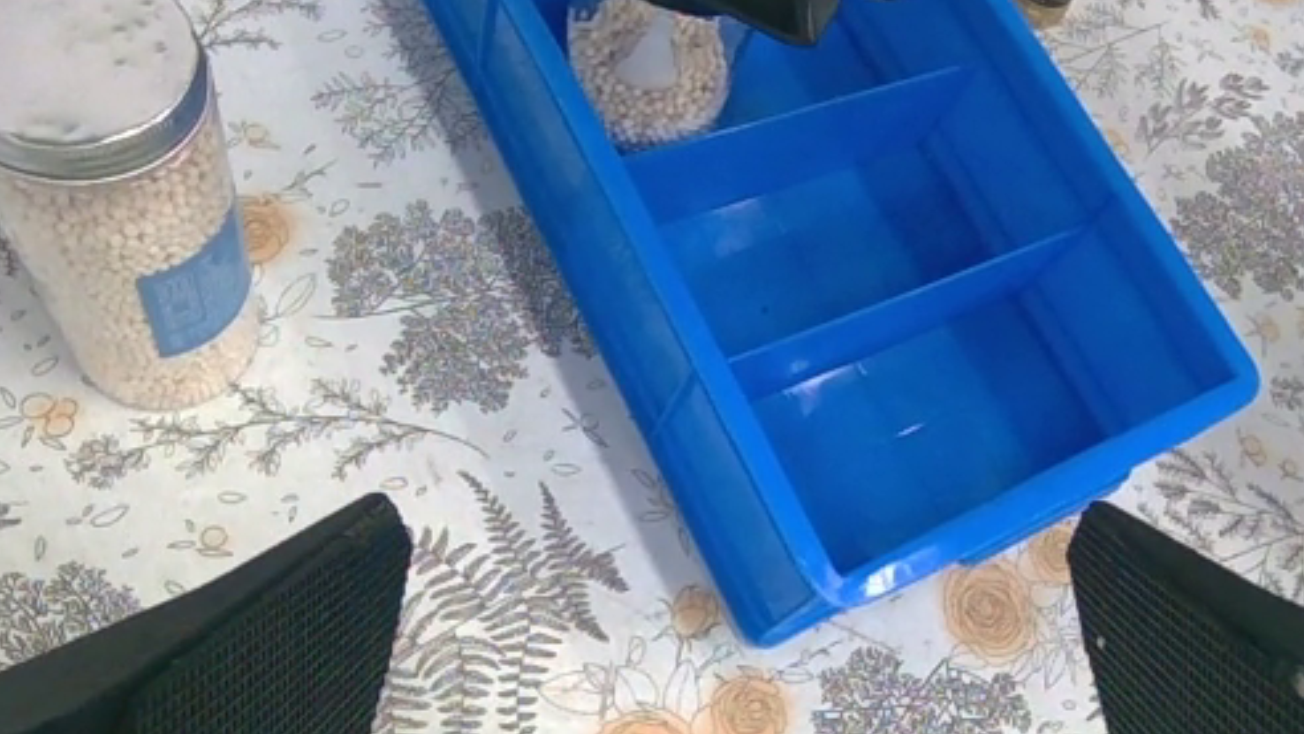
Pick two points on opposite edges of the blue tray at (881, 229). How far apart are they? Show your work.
True span ≈ 20.4 cm
Edge pixels: (546, 234), (1009, 3)
Span in pixels = √((1009 - 546)² + (234 - 3)²) = 517 px
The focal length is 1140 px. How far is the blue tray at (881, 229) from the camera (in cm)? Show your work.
Depth = focal length × true span / span in pixels = 1140 × 20.4 / 517 = 45.0 cm
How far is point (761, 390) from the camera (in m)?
0.43
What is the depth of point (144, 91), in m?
0.26
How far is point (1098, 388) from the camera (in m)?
0.47
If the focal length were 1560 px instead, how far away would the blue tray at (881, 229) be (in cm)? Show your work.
Depth = focal length × true span / span in pixels = 1560 × 20.4 / 517 = 61.6 cm
